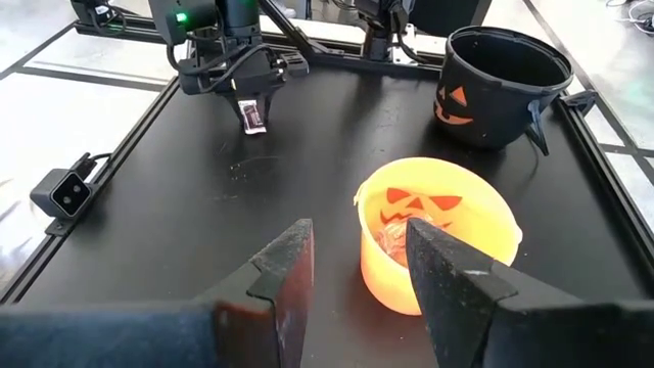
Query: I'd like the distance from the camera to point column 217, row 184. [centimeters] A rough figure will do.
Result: Approximately 46 cm.
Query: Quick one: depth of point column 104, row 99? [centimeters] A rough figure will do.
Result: Approximately 183 cm.
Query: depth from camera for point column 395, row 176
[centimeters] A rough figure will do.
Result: Approximately 36 cm.
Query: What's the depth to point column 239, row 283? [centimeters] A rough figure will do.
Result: Approximately 6 cm.
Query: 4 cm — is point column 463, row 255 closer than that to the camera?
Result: No.
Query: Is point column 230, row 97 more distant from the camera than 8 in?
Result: Yes.
